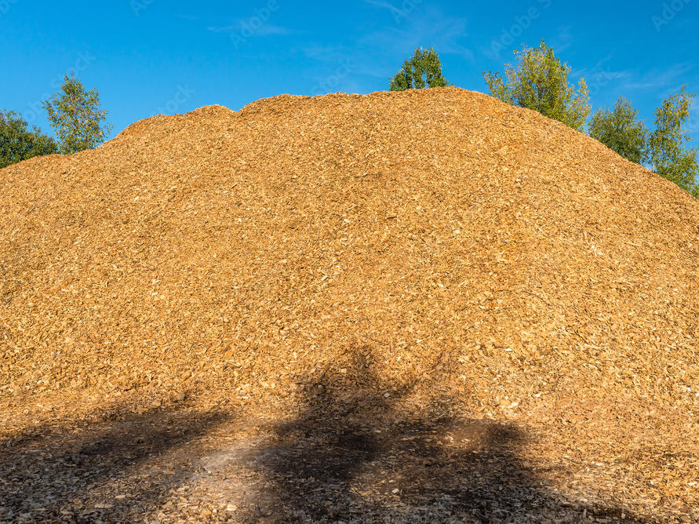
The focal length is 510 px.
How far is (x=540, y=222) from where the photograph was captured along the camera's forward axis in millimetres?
10308

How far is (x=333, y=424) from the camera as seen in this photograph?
6804mm

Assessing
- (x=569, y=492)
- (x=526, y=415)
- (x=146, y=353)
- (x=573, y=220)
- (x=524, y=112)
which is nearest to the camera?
(x=569, y=492)

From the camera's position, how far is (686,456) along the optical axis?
582cm

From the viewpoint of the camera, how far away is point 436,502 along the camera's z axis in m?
4.79

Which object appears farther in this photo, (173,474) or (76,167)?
(76,167)

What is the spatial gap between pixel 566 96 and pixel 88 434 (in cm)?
2779

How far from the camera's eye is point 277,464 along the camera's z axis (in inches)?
219

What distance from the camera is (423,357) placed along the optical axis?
7.94 metres

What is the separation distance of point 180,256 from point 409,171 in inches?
210

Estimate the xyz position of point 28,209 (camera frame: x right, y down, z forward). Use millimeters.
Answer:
(-8127, -1322, 13103)

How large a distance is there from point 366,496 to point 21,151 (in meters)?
35.7

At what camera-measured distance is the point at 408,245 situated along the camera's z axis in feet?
32.5

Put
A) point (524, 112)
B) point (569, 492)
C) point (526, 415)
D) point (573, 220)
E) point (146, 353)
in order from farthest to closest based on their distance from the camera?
point (524, 112) → point (573, 220) → point (146, 353) → point (526, 415) → point (569, 492)

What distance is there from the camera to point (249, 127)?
1452 cm

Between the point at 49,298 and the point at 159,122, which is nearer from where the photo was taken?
the point at 49,298

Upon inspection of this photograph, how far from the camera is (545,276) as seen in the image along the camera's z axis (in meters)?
9.11

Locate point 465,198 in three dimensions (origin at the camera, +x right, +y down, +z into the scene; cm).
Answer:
(248, -135, 1094)

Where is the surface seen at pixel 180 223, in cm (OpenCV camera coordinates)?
(-375, -86, 1147)

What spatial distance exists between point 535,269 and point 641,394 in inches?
108

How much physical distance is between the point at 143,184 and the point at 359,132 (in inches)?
223

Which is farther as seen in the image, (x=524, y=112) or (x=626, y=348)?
(x=524, y=112)

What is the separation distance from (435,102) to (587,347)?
8498mm
